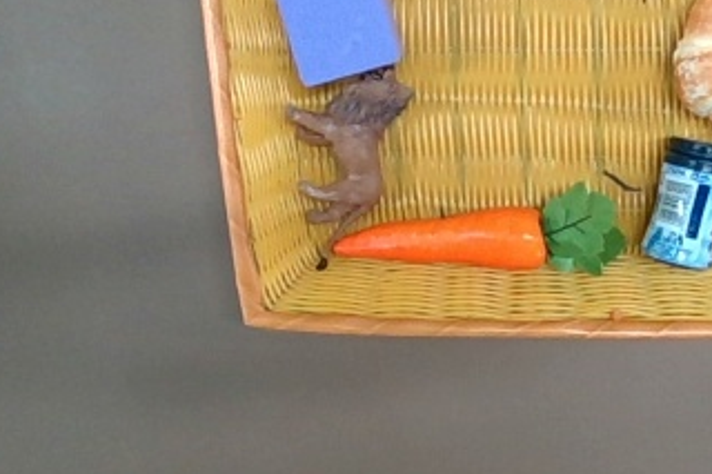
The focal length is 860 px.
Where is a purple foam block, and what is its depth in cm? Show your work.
Position in the image: (337, 10)
Edges: (287, 36), (389, 8)
Span in pixels = sqrt((389 - 287)^2 + (36 - 8)^2) = 106 px
Actual span: about 6.1 cm
Distance from the camera = focal length * actual span / span in pixels = 860 * 6.1 / 106 = 49.5 cm
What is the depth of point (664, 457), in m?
0.62
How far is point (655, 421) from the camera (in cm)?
61.4
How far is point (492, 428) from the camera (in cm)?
62.1
